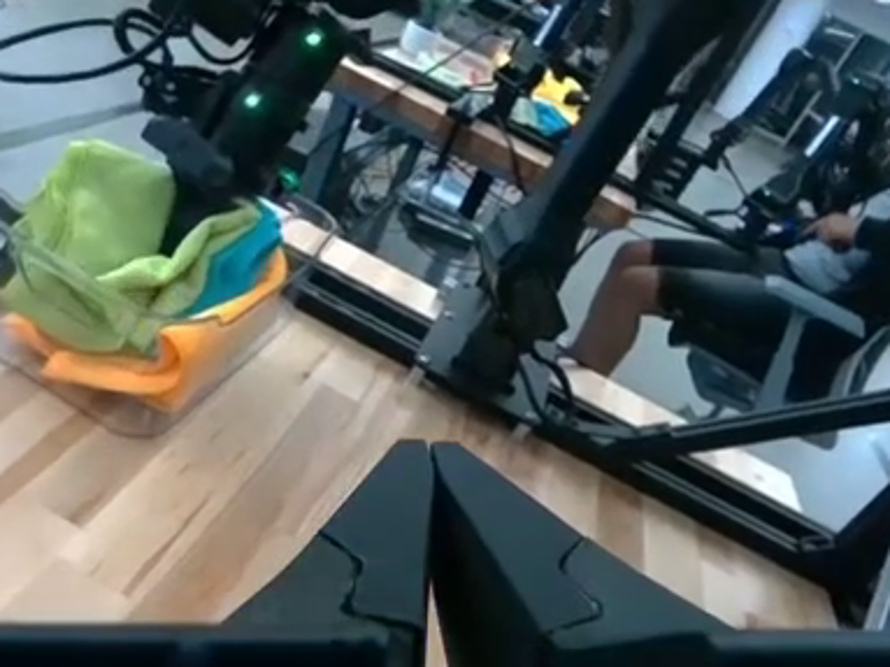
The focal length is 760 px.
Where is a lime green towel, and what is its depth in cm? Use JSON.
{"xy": [96, 287], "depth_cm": 43.9}
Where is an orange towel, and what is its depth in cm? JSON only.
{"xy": [210, 340], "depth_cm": 48.7}
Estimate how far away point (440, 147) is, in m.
1.64
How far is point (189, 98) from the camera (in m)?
0.52
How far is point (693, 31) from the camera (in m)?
0.52
